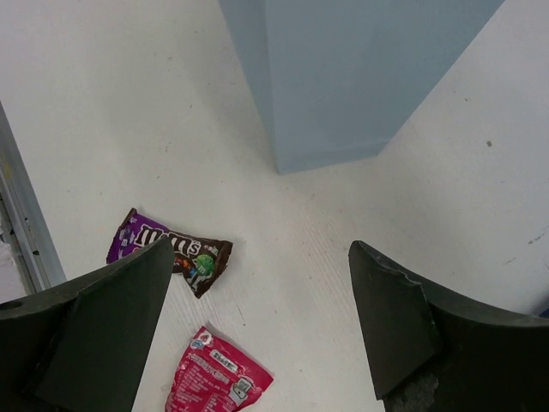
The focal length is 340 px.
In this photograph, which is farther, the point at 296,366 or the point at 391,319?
the point at 296,366

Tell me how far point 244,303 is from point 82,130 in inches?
10.65

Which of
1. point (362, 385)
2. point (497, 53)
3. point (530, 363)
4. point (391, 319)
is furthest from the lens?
point (497, 53)

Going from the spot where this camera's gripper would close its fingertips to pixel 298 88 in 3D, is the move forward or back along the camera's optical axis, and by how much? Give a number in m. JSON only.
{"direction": "forward", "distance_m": 0.047}

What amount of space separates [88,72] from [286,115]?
30.3 cm

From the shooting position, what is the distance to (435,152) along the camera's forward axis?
14.52 inches

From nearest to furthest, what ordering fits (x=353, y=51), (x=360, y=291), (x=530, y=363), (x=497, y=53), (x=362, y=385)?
(x=530, y=363), (x=360, y=291), (x=353, y=51), (x=362, y=385), (x=497, y=53)

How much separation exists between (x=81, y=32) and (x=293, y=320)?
0.422 metres

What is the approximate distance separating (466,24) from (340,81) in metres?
0.067

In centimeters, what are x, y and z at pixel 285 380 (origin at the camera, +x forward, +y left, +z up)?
(33.8, -1.0, -17.2)

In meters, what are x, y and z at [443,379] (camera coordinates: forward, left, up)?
(0.069, -0.035, -0.035)

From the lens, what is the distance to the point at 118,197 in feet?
1.221

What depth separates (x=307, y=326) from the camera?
345mm

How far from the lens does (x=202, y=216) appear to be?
0.366 metres

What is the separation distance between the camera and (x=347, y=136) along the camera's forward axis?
0.949 ft

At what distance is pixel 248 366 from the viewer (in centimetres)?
33.6

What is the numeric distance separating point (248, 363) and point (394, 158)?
0.266 m

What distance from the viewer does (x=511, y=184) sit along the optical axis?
1.183 ft

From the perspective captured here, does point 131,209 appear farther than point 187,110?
No

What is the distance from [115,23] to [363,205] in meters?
0.368

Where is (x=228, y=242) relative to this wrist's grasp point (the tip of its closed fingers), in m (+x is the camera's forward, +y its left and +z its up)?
(0.182, 0.039, -0.014)

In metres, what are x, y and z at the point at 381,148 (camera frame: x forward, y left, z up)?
(0.342, -0.108, 0.064)

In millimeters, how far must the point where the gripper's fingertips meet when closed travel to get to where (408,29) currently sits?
128

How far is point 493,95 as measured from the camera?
376 millimetres

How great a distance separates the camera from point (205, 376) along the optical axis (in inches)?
12.91

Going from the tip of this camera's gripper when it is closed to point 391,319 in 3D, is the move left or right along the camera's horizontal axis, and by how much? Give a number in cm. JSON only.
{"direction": "right", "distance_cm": 4.1}
